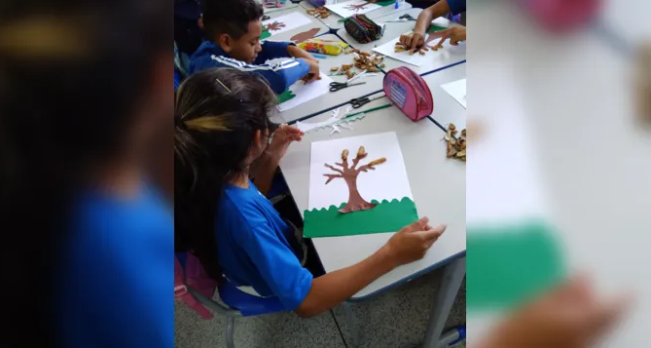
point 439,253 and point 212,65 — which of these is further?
point 212,65

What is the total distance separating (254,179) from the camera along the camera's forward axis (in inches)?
50.2

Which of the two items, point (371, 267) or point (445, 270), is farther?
point (445, 270)

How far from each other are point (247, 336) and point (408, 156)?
92cm

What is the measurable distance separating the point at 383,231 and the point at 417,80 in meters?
0.56

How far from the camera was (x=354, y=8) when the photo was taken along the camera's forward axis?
6.96ft

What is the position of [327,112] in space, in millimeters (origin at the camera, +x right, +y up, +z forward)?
(6, 203, 1348)

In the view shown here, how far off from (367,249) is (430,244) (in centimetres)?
13

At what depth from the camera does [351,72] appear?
1.55 m

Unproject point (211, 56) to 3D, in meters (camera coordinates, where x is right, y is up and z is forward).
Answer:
(-0.42, 0.43, 1.49)

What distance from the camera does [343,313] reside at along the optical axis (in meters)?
1.52

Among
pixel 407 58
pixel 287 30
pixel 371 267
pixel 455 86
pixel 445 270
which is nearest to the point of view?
pixel 371 267

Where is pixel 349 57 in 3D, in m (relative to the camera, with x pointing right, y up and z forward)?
(0.10, 0.48, 1.67)

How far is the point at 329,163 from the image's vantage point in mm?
1119

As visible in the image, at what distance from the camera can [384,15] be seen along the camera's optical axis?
2.00 metres

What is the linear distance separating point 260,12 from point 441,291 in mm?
1239

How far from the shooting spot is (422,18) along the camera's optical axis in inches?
69.7

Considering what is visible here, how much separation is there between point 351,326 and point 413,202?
0.65m

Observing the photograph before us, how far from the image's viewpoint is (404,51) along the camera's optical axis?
5.42ft

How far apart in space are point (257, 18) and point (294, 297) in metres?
1.18

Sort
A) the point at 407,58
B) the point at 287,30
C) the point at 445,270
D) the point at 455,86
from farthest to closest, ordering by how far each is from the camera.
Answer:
the point at 287,30, the point at 407,58, the point at 455,86, the point at 445,270

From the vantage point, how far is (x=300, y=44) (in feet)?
5.91

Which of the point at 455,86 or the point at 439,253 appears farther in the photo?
the point at 455,86
